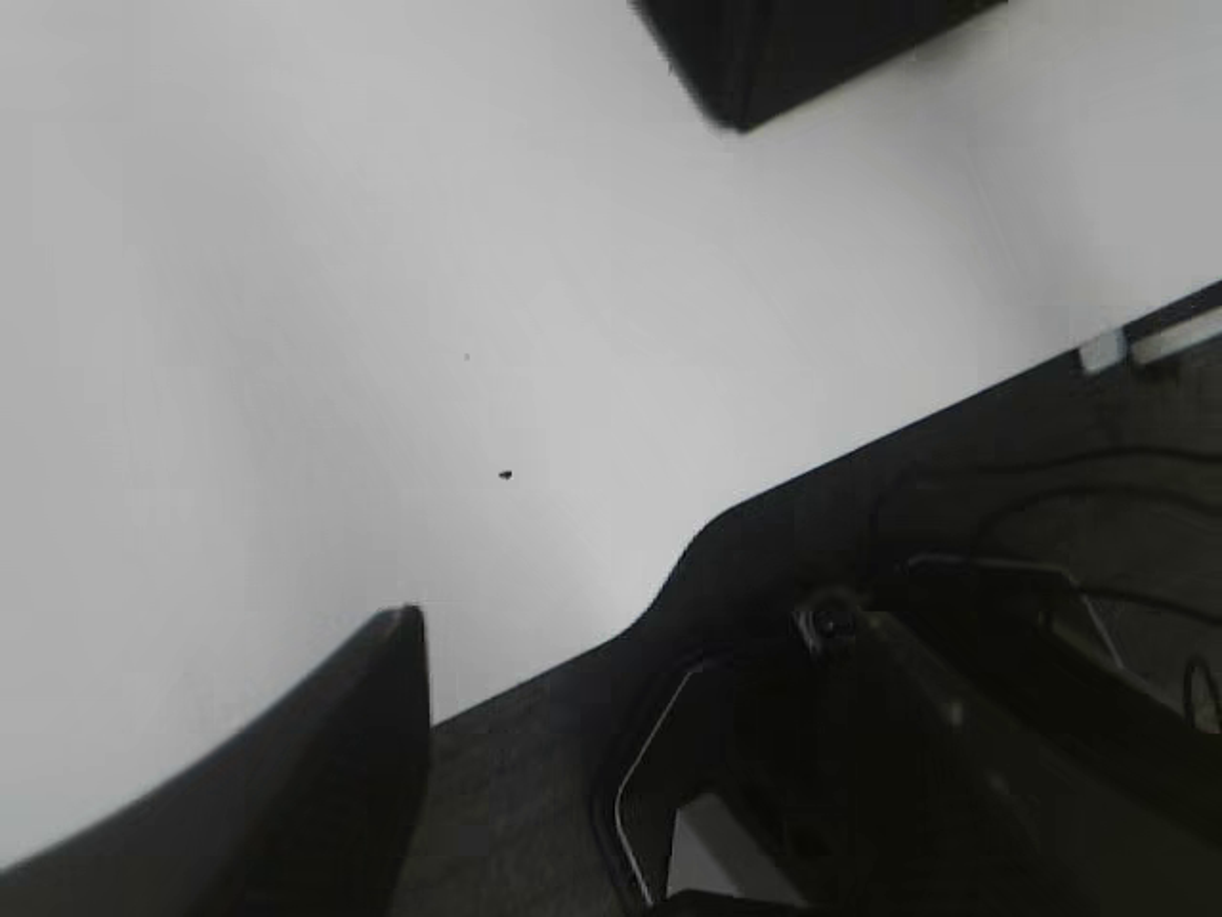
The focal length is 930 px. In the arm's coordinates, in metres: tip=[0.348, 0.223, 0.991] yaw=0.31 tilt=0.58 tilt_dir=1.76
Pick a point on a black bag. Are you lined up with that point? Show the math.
Black bag: pixel (802, 46)
Going straight down, the gripper lands at: (573, 655)
Offset right in the picture ≈ 0.081 m
Offset up in the picture ≈ 0.228 m
Picture right, in the arm's axes = (cos(yaw), sin(yaw)) = (cos(0.31), sin(0.31)) = (0.952, 0.305)
Picture up, in the arm's axes = (-sin(yaw), cos(yaw)) = (-0.305, 0.952)
Move = offset right × picture right + offset up × picture up = 0.081 × (0.952, 0.305) + 0.228 × (-0.305, 0.952) = (0.008, 0.242) m
New position = tip + move = (0.348, 0.223) + (0.008, 0.242) = (0.356, 0.465) m
Distance to move = √(0.008² + 0.242²) = 0.242 m
Lined up (within 0.02 m)? 0.242 ≥ 0.02, so no
